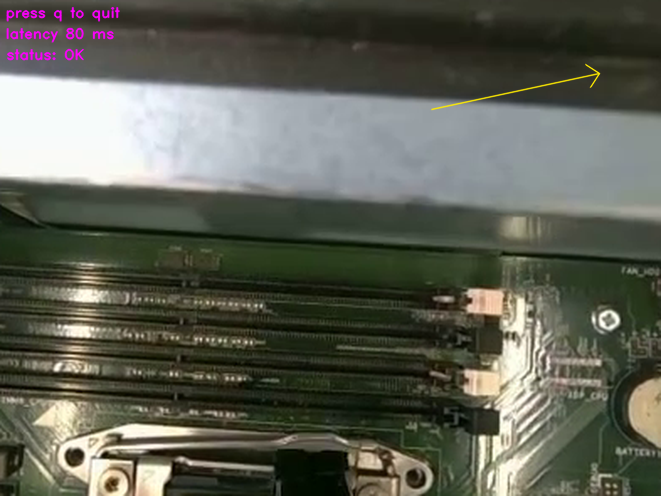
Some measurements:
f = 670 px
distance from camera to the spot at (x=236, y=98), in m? 0.040
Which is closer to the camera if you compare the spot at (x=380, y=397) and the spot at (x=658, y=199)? spot at (x=658, y=199)
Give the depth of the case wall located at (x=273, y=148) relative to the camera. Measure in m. 0.041
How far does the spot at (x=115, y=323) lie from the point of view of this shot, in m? 0.181
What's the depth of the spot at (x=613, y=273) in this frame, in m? 0.198
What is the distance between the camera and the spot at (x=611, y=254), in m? 0.196
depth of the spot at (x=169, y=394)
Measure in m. 0.182
